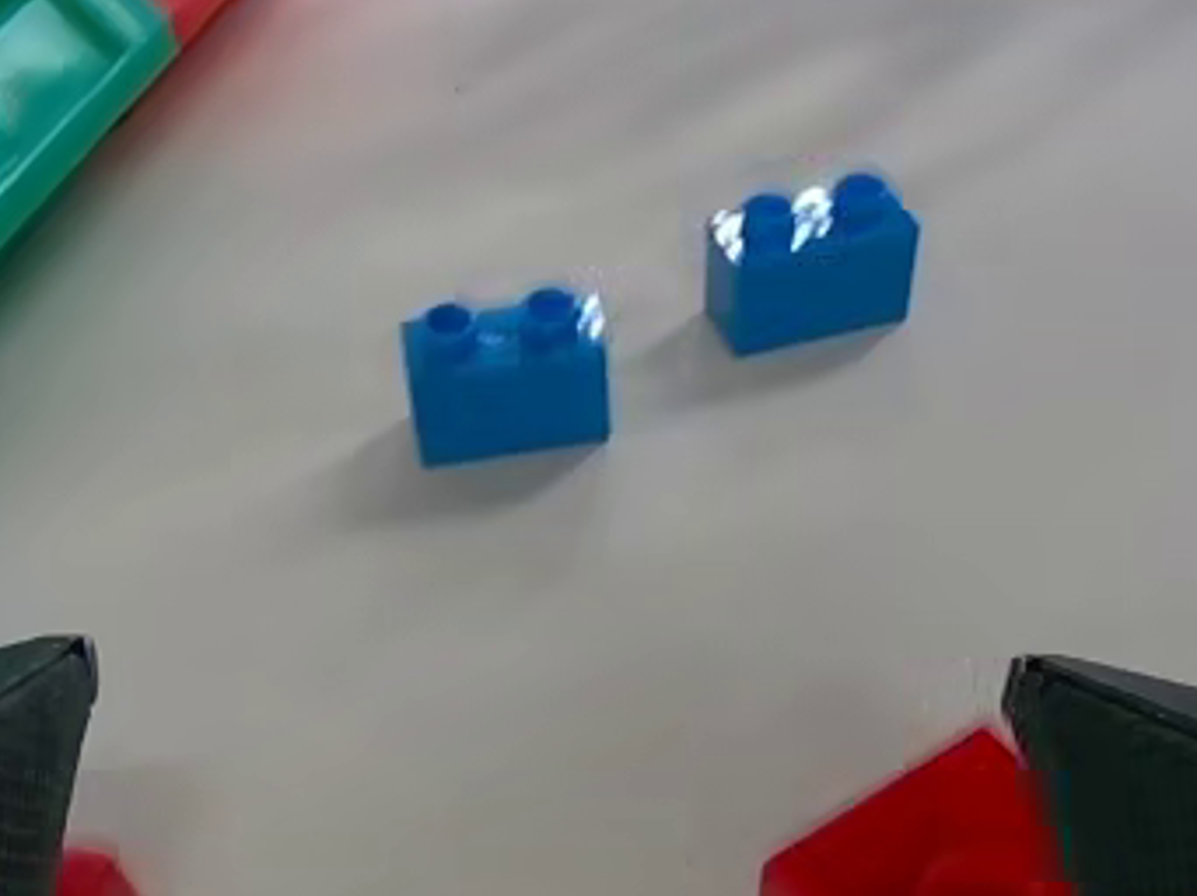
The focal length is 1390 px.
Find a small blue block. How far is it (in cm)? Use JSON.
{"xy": [810, 267], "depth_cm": 22.3}
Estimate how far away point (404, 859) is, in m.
0.173
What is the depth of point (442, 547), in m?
0.211
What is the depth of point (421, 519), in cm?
21.6
